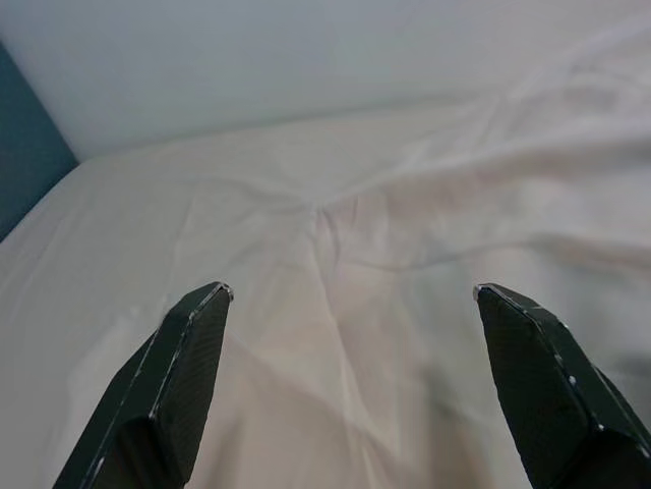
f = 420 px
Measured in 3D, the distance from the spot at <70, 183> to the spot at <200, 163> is 27.8 cm.
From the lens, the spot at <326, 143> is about 76.2 cm away.
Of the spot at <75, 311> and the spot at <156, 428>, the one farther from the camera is the spot at <75, 311>.
